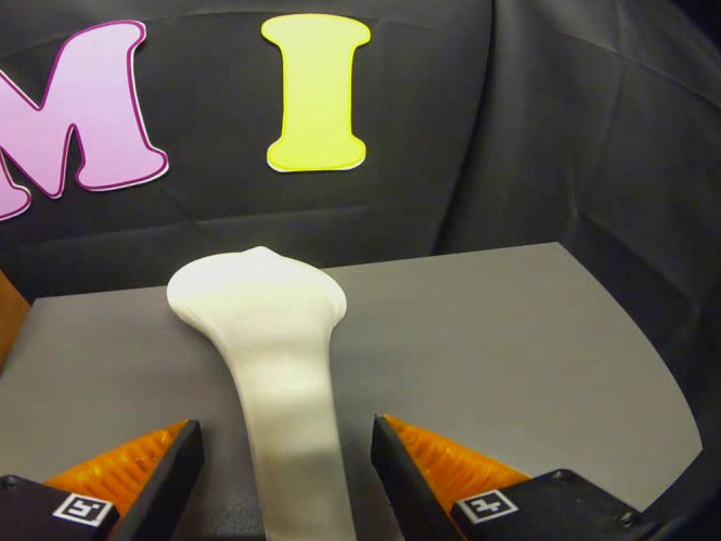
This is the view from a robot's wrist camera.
the grey table seen at (x=510, y=351) depth: 22 cm
greater camera distance (the spot at (x=387, y=117), the spot at (x=346, y=31)): The spot at (x=387, y=117)
the spot at (x=54, y=364) observed depth: 16 cm
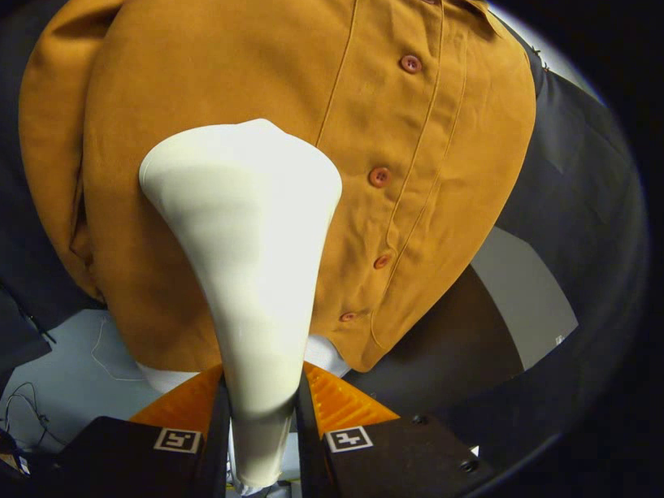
the shirt seen at (x=244, y=58) depth: 9 cm
greater camera distance (the hem seen at (x=161, y=358), the floor seen at (x=80, y=375)): The floor
the spot at (x=436, y=193) observed depth: 20 cm
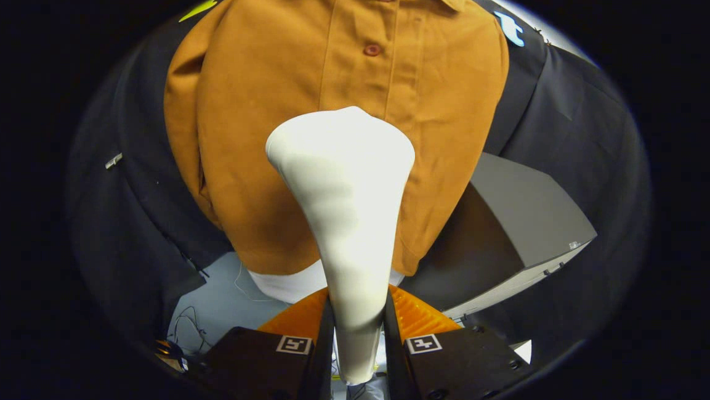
the orange-brown button-up shirt seen at (x=282, y=69) depth: 14 cm
greater camera distance (the white garment steamer seen at (x=346, y=221), the grey box-like table seen at (x=528, y=221)): The grey box-like table
the spot at (x=233, y=74) observed depth: 12 cm
